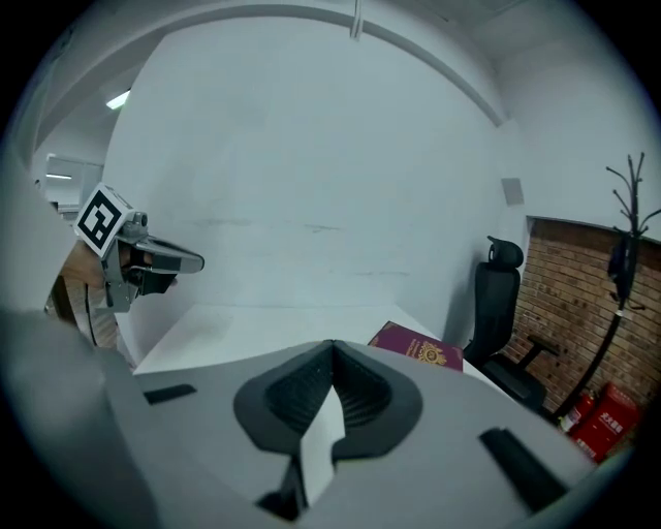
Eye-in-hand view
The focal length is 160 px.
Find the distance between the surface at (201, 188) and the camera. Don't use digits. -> Thirty-nine centimetres
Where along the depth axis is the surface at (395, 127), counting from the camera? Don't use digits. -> Forty-nine centimetres
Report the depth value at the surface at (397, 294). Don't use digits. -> Sixty-six centimetres
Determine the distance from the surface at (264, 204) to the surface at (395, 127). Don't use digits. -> Fifty-nine centimetres
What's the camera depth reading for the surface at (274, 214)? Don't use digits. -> Forty-seven centimetres
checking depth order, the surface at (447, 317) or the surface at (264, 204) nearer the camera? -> The surface at (264, 204)
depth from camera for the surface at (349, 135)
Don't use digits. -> Forty-six centimetres
